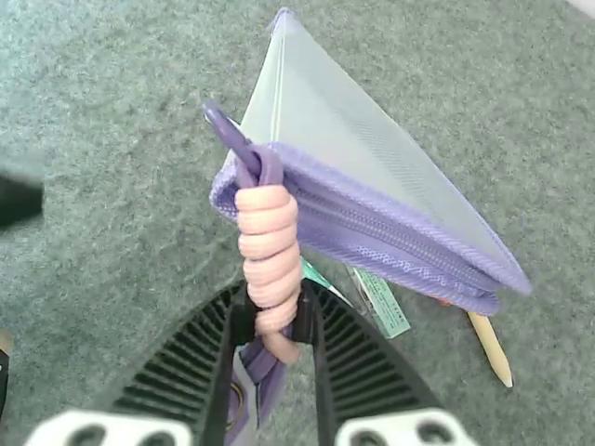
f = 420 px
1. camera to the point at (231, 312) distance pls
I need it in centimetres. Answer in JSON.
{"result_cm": 11.1}
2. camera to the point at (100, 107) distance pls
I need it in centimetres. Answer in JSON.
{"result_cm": 30.7}
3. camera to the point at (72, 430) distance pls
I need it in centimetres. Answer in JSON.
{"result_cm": 7.0}
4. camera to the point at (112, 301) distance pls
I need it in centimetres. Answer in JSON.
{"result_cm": 27.0}
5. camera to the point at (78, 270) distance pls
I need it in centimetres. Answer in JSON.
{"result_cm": 27.4}
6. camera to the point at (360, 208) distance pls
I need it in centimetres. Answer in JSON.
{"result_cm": 14.3}
